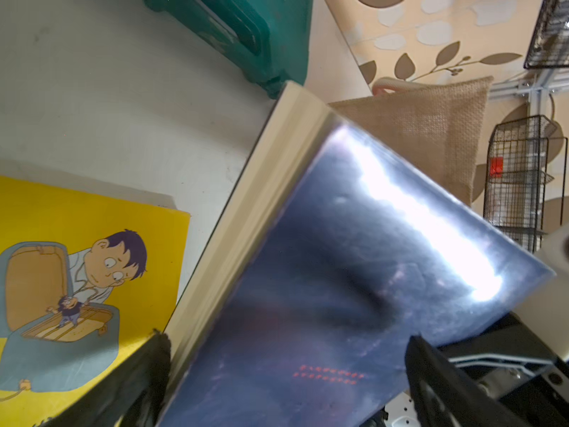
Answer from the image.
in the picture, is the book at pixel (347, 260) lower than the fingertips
no
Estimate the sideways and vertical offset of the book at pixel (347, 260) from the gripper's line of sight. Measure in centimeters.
right 2.1 cm and up 3.6 cm
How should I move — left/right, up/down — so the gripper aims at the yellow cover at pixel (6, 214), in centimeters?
left 16.7 cm and up 2.4 cm
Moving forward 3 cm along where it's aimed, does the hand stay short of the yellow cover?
yes
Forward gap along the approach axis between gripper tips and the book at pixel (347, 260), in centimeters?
0.6 cm
